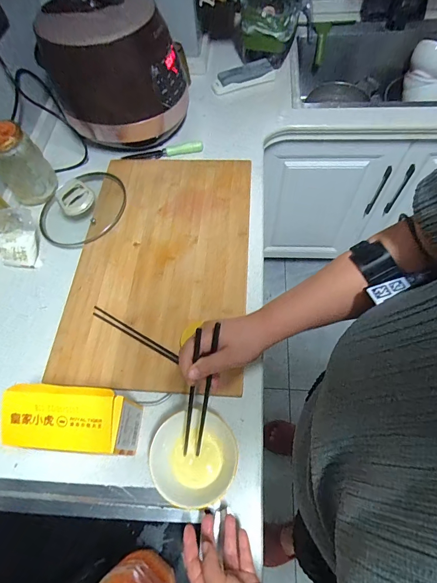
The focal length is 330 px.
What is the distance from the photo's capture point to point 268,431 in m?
1.25

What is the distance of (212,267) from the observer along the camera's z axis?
2.167 ft

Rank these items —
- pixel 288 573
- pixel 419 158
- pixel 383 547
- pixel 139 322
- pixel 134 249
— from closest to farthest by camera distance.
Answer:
1. pixel 383 547
2. pixel 139 322
3. pixel 134 249
4. pixel 419 158
5. pixel 288 573

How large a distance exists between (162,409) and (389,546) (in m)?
0.40

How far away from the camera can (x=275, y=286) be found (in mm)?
1553

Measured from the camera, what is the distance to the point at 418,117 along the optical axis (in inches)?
32.95

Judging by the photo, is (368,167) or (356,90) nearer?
(368,167)

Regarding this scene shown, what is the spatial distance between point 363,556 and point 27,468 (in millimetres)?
519

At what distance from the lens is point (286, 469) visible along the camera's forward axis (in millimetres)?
1214

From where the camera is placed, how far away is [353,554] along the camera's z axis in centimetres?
24.1

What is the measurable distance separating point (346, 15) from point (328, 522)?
1.47m

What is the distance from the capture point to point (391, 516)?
224 millimetres

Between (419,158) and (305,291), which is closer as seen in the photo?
(305,291)

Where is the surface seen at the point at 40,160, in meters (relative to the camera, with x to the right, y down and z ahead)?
(-0.403, -0.297, 0.742)

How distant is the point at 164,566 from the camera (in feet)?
1.41

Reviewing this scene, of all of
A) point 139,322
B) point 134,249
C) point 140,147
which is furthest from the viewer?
point 140,147

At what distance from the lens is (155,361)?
578mm

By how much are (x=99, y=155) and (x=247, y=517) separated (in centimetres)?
85.5

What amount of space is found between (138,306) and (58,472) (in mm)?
300

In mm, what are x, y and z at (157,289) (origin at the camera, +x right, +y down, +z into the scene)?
(-119, -3, 635)

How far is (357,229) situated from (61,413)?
115.5 centimetres

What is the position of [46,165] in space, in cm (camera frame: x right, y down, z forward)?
(-40.1, -29.3, 76.2)

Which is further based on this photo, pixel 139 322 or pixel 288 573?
pixel 288 573
